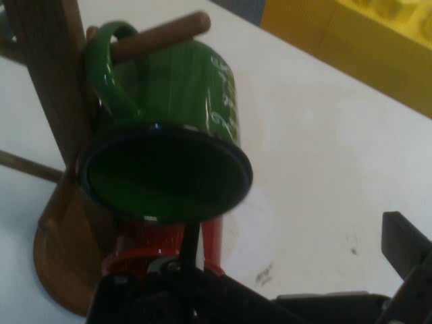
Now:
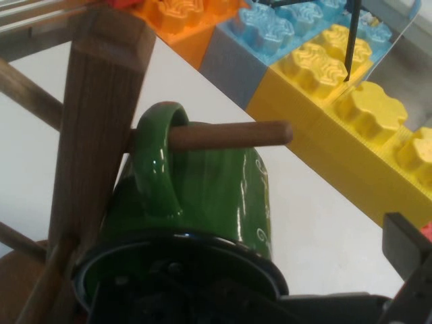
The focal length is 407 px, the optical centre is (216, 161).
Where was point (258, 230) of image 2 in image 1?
[213, 114]
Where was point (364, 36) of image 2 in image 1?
out of view
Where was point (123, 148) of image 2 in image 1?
[80, 70]
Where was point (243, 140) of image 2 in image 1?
[171, 36]
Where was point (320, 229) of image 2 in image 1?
[340, 119]
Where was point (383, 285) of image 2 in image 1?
[411, 157]
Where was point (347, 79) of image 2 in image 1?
out of view
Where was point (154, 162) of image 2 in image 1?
[105, 76]
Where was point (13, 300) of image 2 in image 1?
[72, 229]
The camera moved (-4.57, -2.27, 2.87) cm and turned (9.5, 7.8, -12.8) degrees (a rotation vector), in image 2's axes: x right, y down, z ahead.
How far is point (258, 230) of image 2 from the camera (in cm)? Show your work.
Match in image 1: (213, 114)
Lens distortion: small
Without the rotation = (213, 114) rotated by (-9.5, -7.8, 12.8) degrees = (161, 175)
Shift in x = 161 - 258 = -97 px
Pixels from centre = 161 - 216 = -55 px
Depth = (focal length * move right - pixels from centre * move ahead) / shift = (407 * (-4.57) - (-55) * 2.87) / (-97) = (-1859.99 - (-157.85)) / (-97) = -1702.14 / (-97) = 17.5 cm
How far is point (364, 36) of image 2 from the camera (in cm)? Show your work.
Match in image 1: out of view, so can't triangulate
Depth ≈ 98.5 cm
